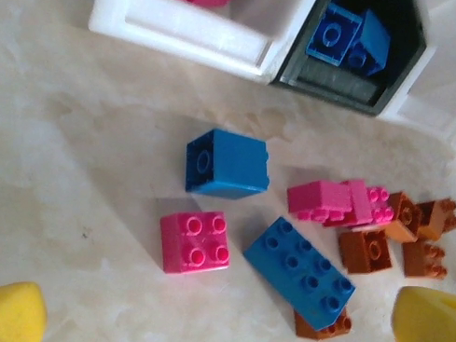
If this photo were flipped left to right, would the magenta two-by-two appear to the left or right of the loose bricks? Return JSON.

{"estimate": "right"}

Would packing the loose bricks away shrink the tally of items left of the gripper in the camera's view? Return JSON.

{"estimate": "no"}

